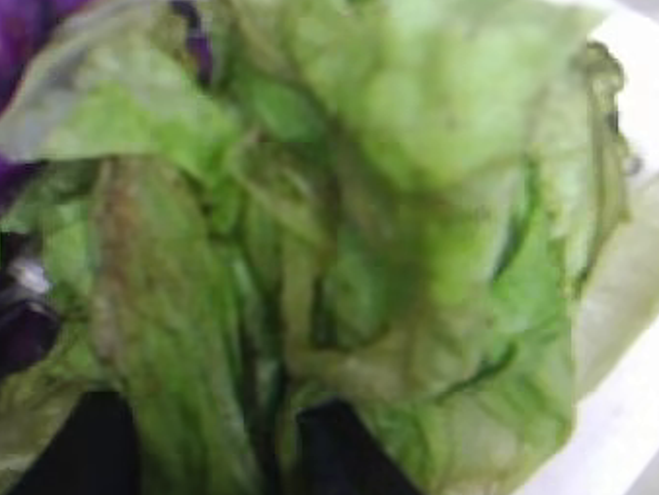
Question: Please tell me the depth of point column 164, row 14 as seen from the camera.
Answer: about 10.2 cm

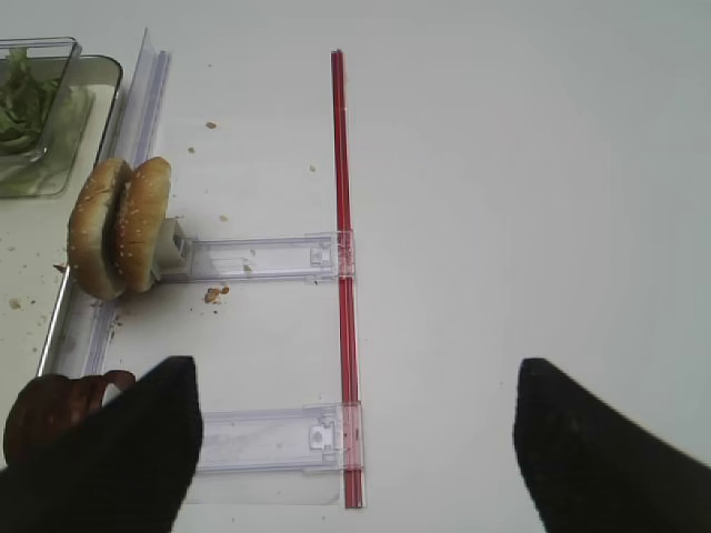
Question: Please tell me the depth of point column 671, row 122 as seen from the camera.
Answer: about 47.4 cm

